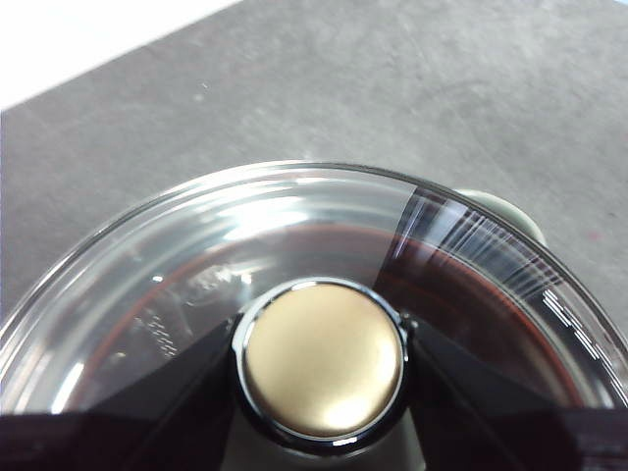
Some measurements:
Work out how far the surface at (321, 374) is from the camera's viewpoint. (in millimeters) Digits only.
102

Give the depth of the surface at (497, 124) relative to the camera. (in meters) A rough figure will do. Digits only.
0.48

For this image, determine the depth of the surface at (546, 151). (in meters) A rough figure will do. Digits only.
0.46

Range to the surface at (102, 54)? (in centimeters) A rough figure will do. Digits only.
54

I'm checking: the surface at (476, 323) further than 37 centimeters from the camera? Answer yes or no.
no

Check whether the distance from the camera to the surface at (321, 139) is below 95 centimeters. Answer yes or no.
yes

